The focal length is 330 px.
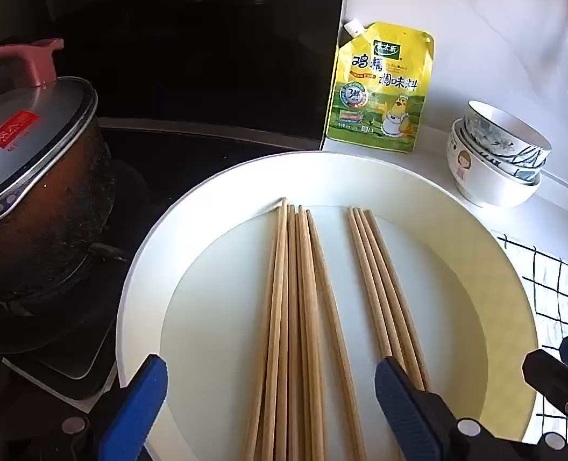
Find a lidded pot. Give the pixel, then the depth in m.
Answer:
[4,182], 0.132 m

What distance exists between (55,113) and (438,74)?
1.389 feet

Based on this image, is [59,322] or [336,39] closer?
[59,322]

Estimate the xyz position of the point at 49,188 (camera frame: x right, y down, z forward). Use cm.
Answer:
(-14.1, -3.1, 16.2)

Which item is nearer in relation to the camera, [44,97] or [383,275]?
[44,97]

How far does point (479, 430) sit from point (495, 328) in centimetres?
20.4

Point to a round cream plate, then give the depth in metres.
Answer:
(143, 300), 0.194 metres

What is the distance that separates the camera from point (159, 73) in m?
0.377

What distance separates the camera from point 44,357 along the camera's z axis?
208 mm

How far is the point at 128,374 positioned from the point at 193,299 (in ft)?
0.308

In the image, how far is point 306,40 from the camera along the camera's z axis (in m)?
0.315

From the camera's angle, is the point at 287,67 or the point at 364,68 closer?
the point at 287,67

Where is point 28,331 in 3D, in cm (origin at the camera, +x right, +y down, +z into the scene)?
(-19.3, 6.9, 18.4)

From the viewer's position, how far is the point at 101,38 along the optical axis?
34.3 centimetres

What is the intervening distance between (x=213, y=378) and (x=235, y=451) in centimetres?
5.2

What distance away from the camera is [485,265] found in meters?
0.240

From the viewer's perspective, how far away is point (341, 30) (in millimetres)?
355

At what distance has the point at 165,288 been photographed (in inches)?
8.94

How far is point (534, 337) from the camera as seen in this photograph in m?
0.176

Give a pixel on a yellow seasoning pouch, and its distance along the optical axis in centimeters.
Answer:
(380,91), 39.1 centimeters
